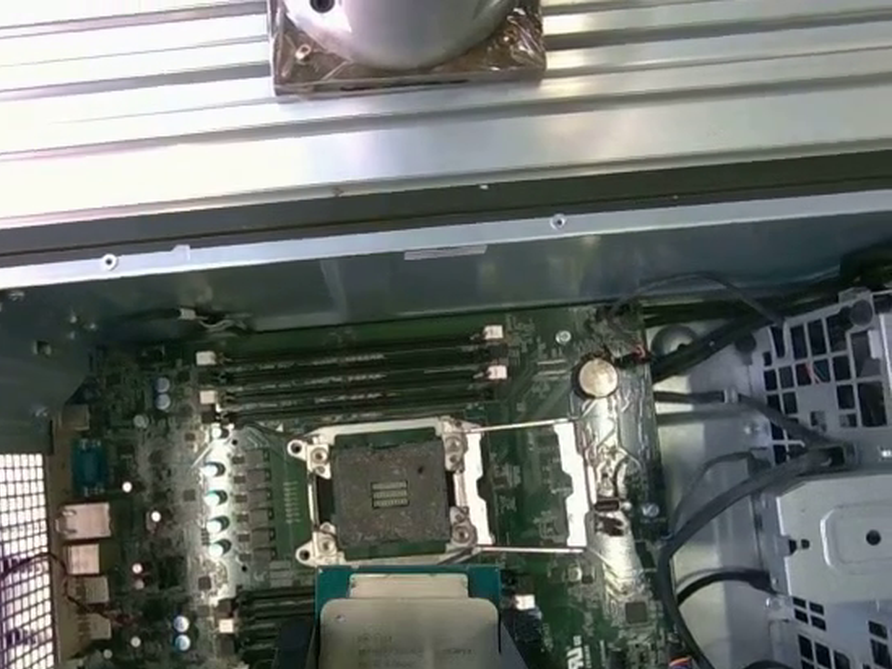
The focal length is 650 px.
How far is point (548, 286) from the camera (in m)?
0.305
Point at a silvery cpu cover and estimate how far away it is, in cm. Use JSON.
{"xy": [330, 44], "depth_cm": 36.6}
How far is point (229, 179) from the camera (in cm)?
37.7
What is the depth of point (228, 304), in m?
0.303
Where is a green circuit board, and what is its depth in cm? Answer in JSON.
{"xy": [197, 418], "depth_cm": 34.2}
